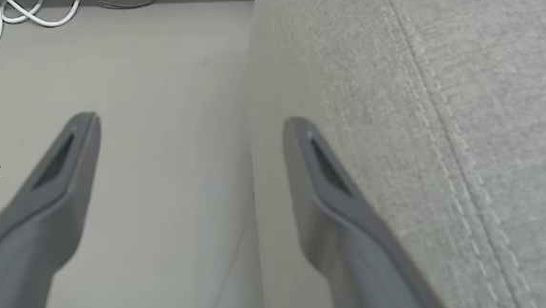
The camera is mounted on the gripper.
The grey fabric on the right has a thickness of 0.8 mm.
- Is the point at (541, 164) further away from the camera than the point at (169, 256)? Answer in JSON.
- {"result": false}
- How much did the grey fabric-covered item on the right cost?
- Can't tell from the photo.
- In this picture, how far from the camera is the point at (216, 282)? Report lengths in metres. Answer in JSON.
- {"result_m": 0.467}
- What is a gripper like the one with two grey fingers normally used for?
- It is normally used for grasping and picking up objects.
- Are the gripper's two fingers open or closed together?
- The two fingers are open, with a gap between them.
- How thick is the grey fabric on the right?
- 0.8 mm
